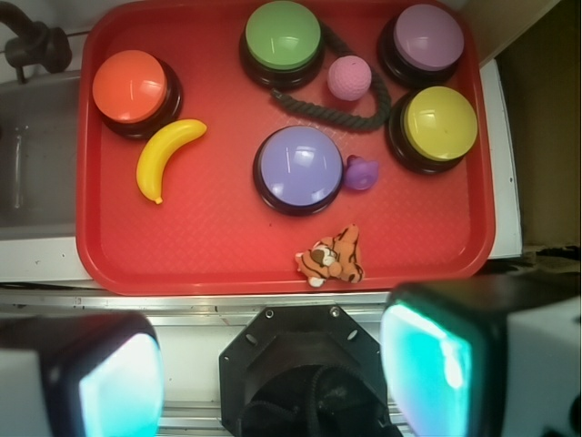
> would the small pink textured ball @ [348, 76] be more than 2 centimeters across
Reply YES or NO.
YES
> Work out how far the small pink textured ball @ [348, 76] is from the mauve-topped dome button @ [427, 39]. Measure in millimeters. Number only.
91
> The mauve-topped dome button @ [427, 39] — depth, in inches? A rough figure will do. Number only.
11
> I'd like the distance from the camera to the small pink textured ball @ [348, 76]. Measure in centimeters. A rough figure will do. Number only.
26
